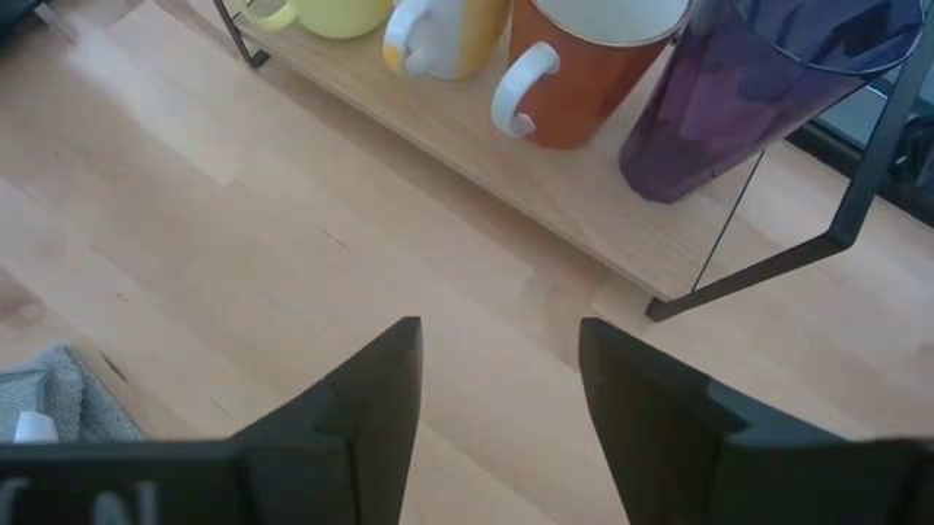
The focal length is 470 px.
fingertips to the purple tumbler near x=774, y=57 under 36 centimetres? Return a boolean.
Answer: True
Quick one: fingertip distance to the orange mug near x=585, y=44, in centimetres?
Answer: Around 19.2 centimetres.
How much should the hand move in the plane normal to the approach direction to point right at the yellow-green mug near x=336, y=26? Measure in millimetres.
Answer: 108 millimetres left; 99 millimetres up.
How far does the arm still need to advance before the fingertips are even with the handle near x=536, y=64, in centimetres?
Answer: Around 17.5 centimetres.
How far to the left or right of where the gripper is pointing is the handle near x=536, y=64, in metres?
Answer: 0.027 metres right.
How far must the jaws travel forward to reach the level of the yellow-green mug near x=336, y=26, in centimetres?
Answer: Around 30.1 centimetres.
